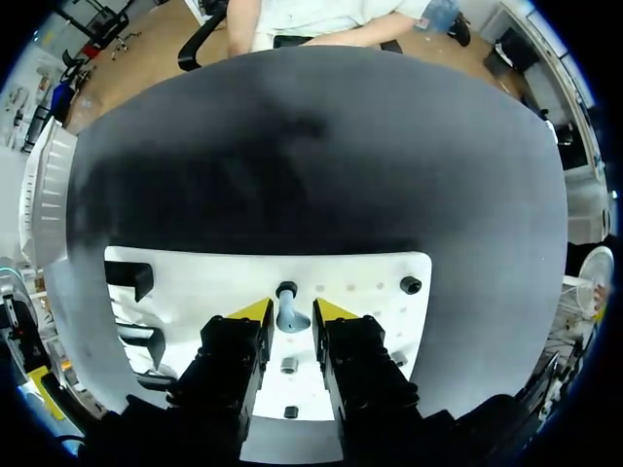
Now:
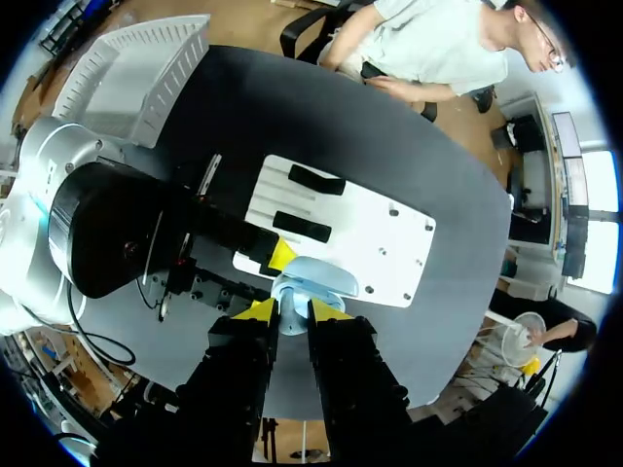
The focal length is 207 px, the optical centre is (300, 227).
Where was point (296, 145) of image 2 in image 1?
[123, 217]
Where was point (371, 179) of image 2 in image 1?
[222, 222]
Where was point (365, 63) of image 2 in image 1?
[278, 38]
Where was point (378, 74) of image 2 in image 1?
[302, 41]
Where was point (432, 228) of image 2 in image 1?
[416, 274]
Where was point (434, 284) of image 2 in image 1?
[452, 357]
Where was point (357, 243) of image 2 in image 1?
hidden
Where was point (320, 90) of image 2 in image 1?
[141, 119]
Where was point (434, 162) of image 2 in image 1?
[384, 110]
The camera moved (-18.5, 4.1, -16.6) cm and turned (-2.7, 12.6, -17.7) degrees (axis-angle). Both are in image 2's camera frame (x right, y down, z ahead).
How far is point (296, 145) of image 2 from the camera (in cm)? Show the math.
In image 1: (123, 217)
Lens distortion: too large to triangulate
Depth by eye ≈ 27.1 cm
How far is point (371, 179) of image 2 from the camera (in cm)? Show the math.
In image 1: (222, 222)
Lens distortion: small
Corrected for the turn = (222, 222) rotated by (2.7, -12.6, 17.7) degrees = (172, 177)
Shift in x = 172 - 371 = -199 px
Pixels from centre = 172 - 300 = -128 px
Depth = (focal length · move right - pixels from centre · move ahead) / shift = (207 · (-18.5) - (-128) · (-16.6)) / (-199) = (-3829.5 - 2124.8) / (-199) = -5954.3 / (-199) = 29.9 cm
